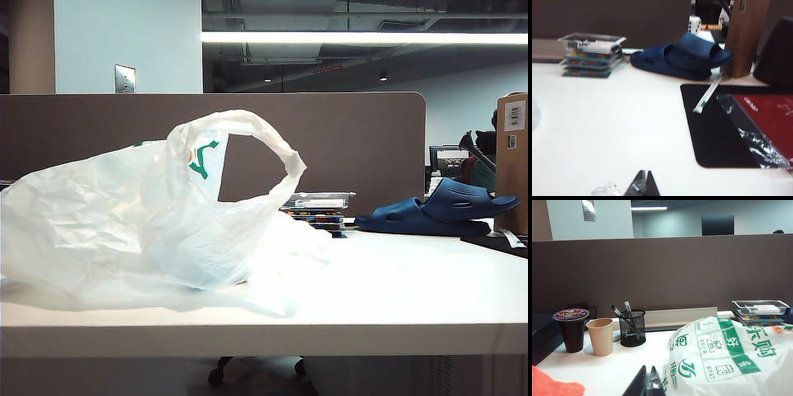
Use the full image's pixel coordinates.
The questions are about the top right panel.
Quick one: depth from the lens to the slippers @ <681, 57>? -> 56.1 centimeters.
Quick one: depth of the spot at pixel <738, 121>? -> 39.8 centimeters.
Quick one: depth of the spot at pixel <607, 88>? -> 51.3 centimeters.
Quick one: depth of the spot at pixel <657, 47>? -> 63.5 centimeters.
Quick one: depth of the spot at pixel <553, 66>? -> 63.5 centimeters.
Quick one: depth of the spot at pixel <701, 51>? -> 54.3 centimeters.
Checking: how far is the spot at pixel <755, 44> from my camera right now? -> 58.7 centimeters.
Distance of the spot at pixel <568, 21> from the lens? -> 70.6 centimeters.
